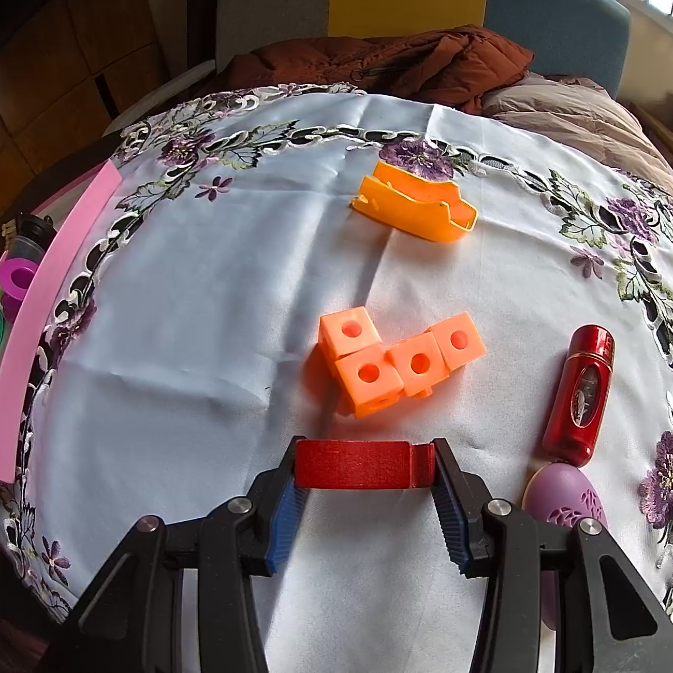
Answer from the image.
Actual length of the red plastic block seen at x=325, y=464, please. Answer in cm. around 4.5 centimetres
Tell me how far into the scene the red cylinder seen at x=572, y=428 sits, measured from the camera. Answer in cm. around 11.0 centimetres
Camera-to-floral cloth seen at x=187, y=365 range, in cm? around 13.6 centimetres
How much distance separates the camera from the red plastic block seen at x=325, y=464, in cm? around 9.6 centimetres
